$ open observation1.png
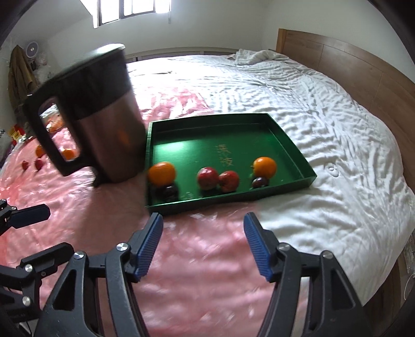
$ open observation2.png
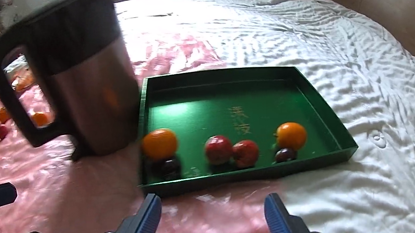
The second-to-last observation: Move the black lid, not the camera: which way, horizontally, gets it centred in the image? right
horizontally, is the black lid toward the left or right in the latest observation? left
